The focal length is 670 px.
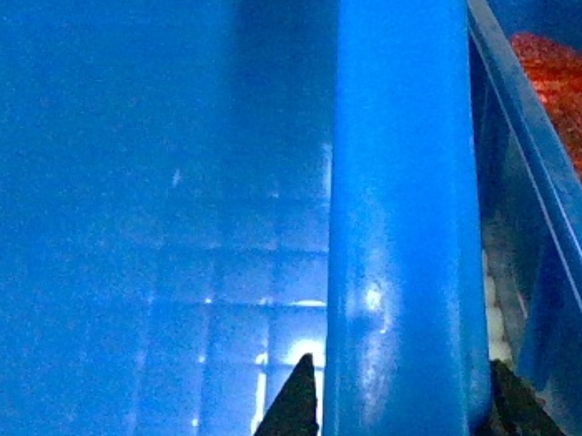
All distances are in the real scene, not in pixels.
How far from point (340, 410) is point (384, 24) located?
0.051 m

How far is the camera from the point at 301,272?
24.9 centimetres

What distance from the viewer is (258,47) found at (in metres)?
0.287

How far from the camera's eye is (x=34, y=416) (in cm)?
22.4

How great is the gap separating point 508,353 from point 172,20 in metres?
0.309

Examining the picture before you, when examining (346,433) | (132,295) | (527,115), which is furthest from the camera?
(527,115)

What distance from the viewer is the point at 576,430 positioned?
0.304 meters

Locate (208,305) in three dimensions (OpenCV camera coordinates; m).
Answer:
(-0.029, 0.031, 0.243)

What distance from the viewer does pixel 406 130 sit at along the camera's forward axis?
0.276ft

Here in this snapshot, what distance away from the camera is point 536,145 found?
1.157ft

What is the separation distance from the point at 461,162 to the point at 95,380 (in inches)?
7.13

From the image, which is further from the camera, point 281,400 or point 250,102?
point 250,102

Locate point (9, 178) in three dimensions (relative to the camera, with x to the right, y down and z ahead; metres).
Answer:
(-0.113, -0.016, 0.275)

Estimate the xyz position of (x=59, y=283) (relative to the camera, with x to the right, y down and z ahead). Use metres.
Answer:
(-0.085, 0.024, 0.251)

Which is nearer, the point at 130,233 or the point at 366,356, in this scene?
the point at 366,356

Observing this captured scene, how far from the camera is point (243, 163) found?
269 millimetres

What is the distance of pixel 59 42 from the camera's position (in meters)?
0.298

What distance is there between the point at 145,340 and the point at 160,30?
13.7 centimetres

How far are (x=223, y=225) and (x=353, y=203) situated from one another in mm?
180

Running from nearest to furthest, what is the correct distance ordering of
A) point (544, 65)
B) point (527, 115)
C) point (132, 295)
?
point (132, 295) → point (527, 115) → point (544, 65)

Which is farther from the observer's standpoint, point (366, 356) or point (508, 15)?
point (508, 15)

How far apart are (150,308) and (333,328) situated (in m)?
0.175

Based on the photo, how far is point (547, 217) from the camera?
12.84 inches
